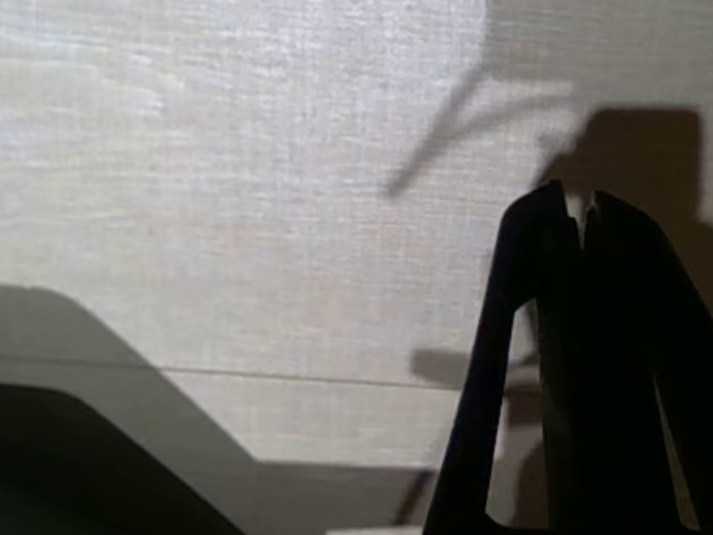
Ranking the spot at (202, 231) and the spot at (664, 5) by depth, the farther comes out as the spot at (202, 231).
Ranking the spot at (237, 470) and the spot at (423, 138) by depth, the farther comes out as the spot at (237, 470).
Seen from the camera, the spot at (644, 79) lies at a depth of 42.9 cm.
